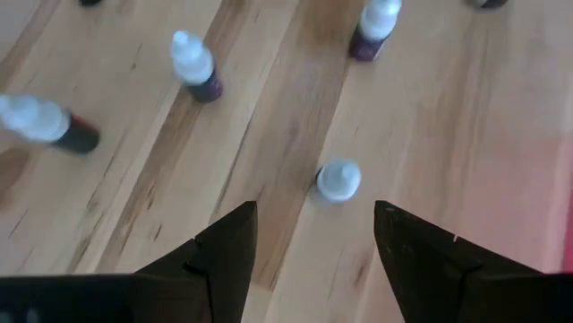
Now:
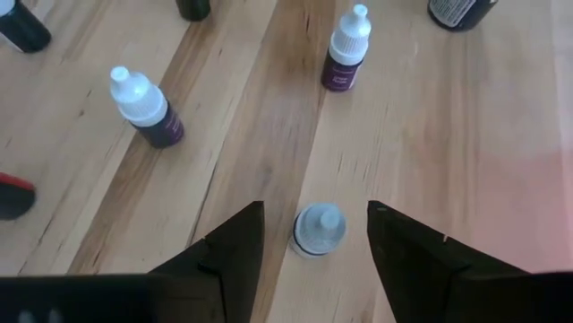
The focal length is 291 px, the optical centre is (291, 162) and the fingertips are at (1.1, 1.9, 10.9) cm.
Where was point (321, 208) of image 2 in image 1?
[341, 163]
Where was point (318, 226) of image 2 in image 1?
[338, 177]
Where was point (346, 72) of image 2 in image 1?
[373, 44]
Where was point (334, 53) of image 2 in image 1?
[363, 25]
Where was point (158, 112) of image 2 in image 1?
[206, 72]
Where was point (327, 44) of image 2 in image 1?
[357, 16]
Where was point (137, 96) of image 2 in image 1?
[193, 58]
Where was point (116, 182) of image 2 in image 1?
[165, 130]
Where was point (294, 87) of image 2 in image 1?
[322, 55]
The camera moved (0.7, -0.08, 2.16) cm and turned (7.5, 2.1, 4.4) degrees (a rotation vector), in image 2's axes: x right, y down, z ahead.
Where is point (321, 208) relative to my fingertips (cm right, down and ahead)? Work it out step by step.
Match in image 1: (341, 163)
Lens distortion: small
Without the rotation = (341, 163) rotated by (-7.5, -2.1, -4.4) degrees = (332, 198)
Shift in x = 332 - 321 = 11 px
Pixels from centre = 332 - 291 = 41 px
Depth = (focal length * move right - pixels from centre * move ahead) / shift = (291 * 0.7 - 41 * 2.16) / 11 = (203.7 - 88.56) / 11 = 115.14 / 11 = 10.5 cm
Right of the camera = (x - centre x) * depth / focal length = (321 - 291) * 10.5 / 291 = 1.1 cm
Down from the camera = (y - centre y) * depth / focal length = (208 - 162) * 10.5 / 291 = 1.7 cm
From the fingertips = (right, down, depth) - fingertips = (1.1, 1.7, 10.5) - (1.1, 1.9, 10.9) = (0.0, -0.2, -0.4) cm
Between the fingers? yes
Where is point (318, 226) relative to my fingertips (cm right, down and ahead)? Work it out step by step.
Match in image 1: (338, 177)
Lens distortion: small
Without the rotation = (338, 177) rotated by (-7.5, -2.1, -4.4) degrees = (330, 212)
Shift in y = 212 - 226 = -14 px
Pixels from centre = 212 - 162 = 50 px
Depth = (focal length * move down - pixels from centre * move ahead) / shift = (291 * (-0.08) - 50 * 2.16) / (-14) = (-23.28 - 108) / (-14) = -131.28 / (-14) = 9.4 cm
Right of the camera = (x - centre x) * depth / focal length = (318 - 291) * 9.4 / 291 = 0.9 cm
Down from the camera = (y - centre y) * depth / focal length = (226 - 162) * 9.4 / 291 = 2.1 cm
From the fingertips = (right, down, depth) - fingertips = (0.9, 2.1, 9.4) - (1.1, 1.9, 10.9) = (-0.2, 0.2, -1.5) cm
Between the fingers? yes
